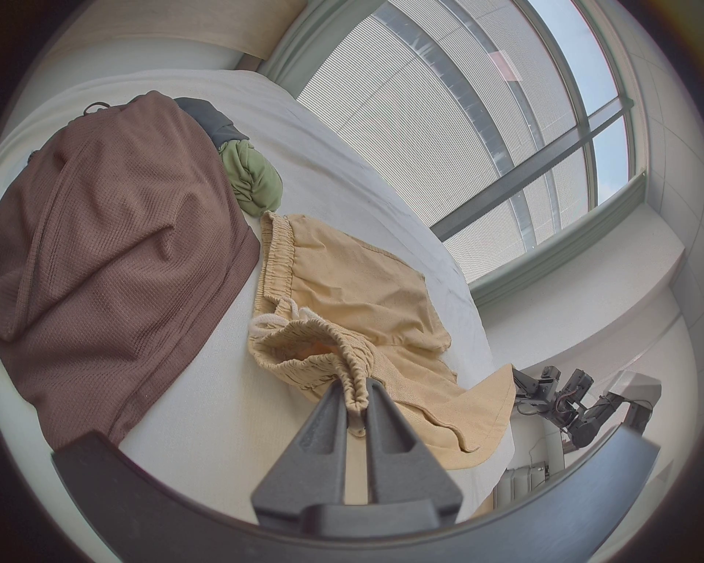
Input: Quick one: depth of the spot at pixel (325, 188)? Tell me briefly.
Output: Roughly 16 in from the viewpoint.
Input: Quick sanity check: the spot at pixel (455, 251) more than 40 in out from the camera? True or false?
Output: true
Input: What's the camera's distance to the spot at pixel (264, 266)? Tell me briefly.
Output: Around 8 in.
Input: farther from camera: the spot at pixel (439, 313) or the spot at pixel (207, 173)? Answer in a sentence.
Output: I'd go with the spot at pixel (439, 313).
